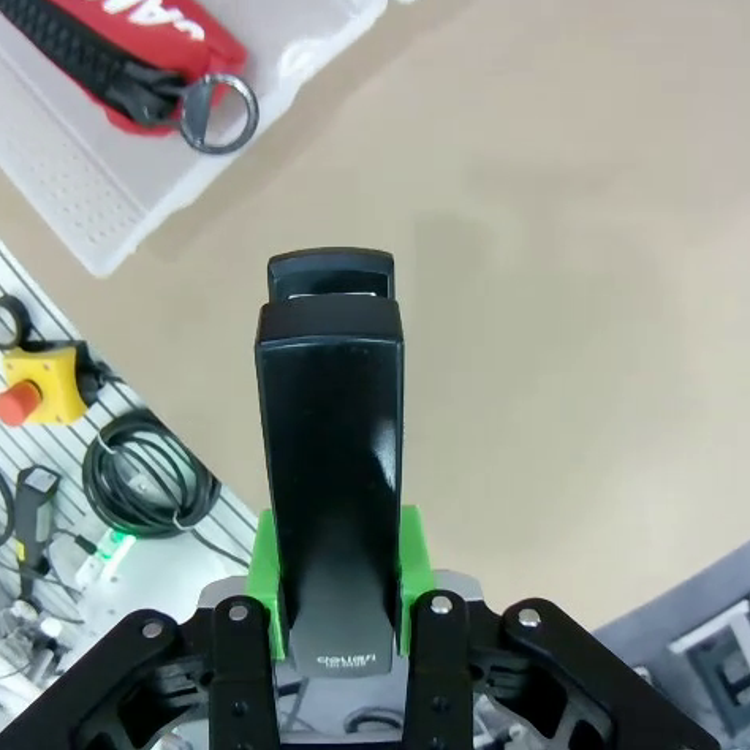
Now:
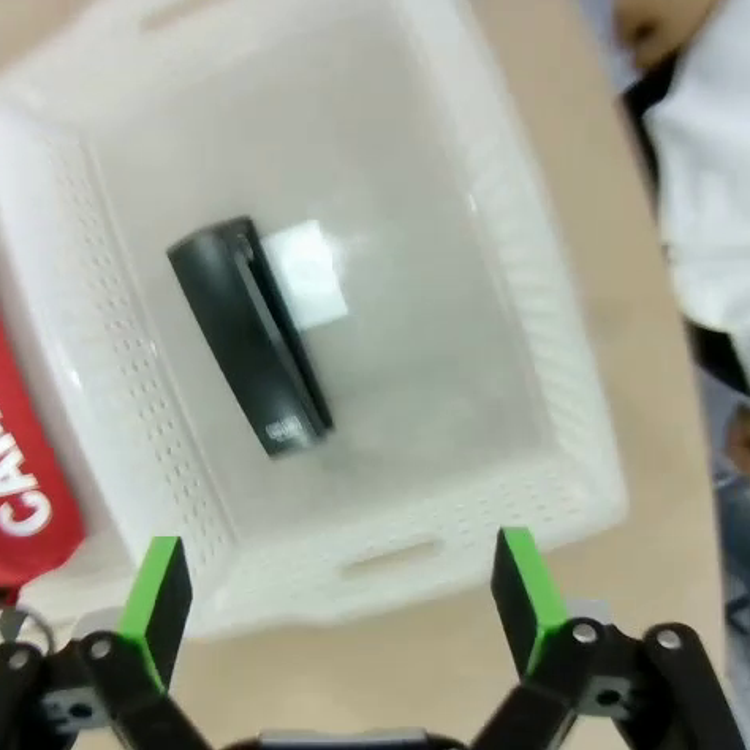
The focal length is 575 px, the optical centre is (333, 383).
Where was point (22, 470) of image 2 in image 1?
[167, 7]
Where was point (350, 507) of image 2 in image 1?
out of view
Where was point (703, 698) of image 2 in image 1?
on the gripper
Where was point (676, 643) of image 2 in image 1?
on the gripper
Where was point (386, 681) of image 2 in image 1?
[594, 109]
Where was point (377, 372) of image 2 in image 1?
out of view
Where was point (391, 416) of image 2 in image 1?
out of view
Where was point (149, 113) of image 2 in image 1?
out of view
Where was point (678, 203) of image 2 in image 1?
out of view
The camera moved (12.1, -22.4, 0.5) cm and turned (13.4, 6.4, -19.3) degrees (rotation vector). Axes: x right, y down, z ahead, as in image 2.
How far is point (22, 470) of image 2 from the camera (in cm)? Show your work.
Same point in image 1: (167, 7)
Lens distortion: too large to triangulate
Depth by eye: about 30.1 cm
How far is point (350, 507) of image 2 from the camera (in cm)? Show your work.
Same point in image 1: out of view, so can't triangulate
Depth by eye: about 30.8 cm
